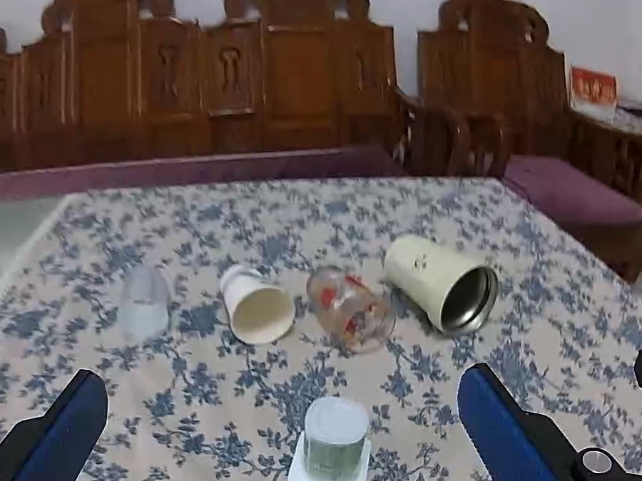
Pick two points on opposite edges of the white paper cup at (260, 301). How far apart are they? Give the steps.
True size: about 6.8 cm
Opposite edges: (226, 311), (288, 294)
Apparent size = sqrt((288 - 226)^2 + (311 - 294)^2) = 64 px
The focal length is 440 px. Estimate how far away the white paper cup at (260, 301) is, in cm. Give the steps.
Distance = focal length * true size / apparent size = 440 * 6.8 / 64 = 46.8 cm
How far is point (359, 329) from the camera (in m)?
0.491
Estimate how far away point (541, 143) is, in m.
1.556
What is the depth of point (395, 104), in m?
1.488
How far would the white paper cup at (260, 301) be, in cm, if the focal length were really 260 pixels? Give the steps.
Distance = focal length * true size / apparent size = 260 * 6.8 / 64 = 27.6 cm
